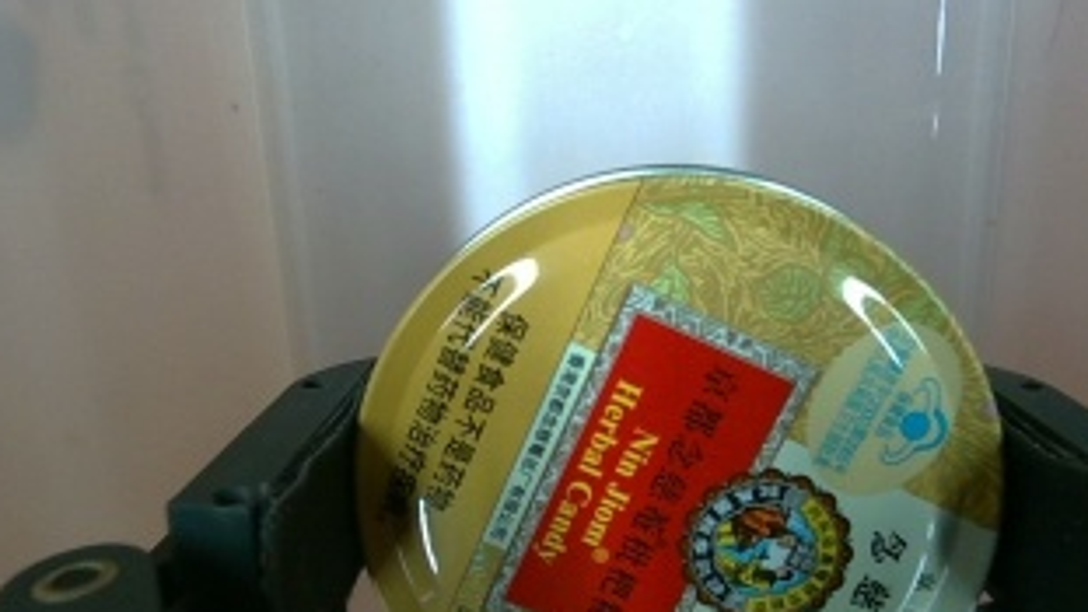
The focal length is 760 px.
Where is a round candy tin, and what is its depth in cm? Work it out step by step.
Location: (680, 470)
Edge pixels: (362, 470), (998, 470)
Apparent span = 998 - 362 = 636 px
Physical span ≈ 6.0 cm
Depth = focal length * physical span / apparent span = 760 * 6.0 / 636 = 7.2 cm
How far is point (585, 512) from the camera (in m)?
0.07
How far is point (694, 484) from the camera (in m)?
0.07
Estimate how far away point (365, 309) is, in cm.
15.7
